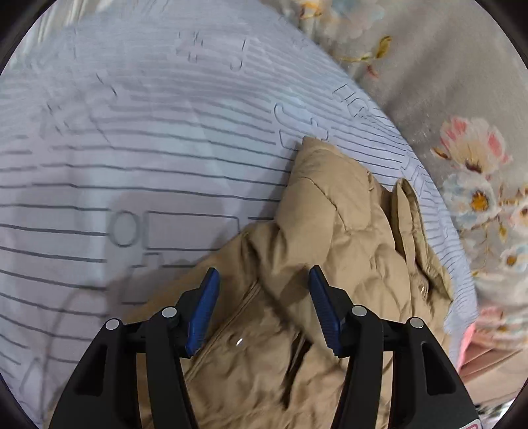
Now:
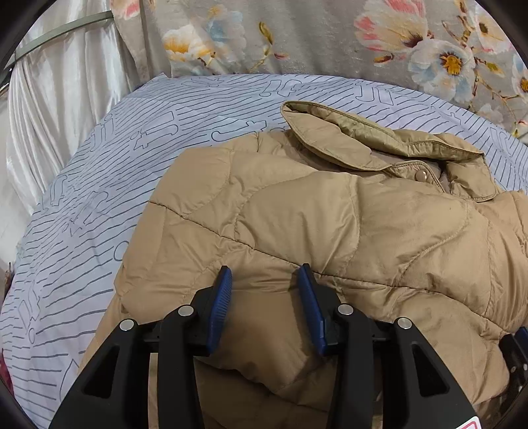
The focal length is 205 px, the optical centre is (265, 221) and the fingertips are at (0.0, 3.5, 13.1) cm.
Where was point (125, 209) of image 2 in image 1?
[136, 146]
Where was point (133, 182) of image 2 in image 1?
[159, 103]
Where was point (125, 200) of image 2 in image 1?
[140, 130]
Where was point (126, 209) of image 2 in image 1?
[137, 147]
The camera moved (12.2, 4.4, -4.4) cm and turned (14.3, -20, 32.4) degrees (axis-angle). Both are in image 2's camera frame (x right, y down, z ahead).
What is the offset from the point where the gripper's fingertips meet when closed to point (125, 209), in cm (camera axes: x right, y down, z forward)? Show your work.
Match in image 1: (136, 146)
Lens distortion: too large to triangulate
Depth by eye ≈ 22.2 cm
Right of the camera ≈ -18.3 cm
Down from the camera ≈ -1.6 cm
From the fingertips = (right, down, depth) - fingertips = (-18.3, -1.6, 22.2) - (0.0, 3.5, 13.1) = (-18.3, -5.1, 9.1) cm
Between the fingers? no
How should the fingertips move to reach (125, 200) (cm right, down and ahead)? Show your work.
Match in image 1: (140, 130)
Lens distortion: too large to triangulate
Depth by eye ≈ 23.6 cm
Right of the camera ≈ -19.5 cm
Down from the camera ≈ -3.0 cm
From the fingertips = (right, down, depth) - fingertips = (-19.5, -3.0, 23.6) - (0.0, 3.5, 13.1) = (-19.5, -6.5, 10.5) cm
Between the fingers? no
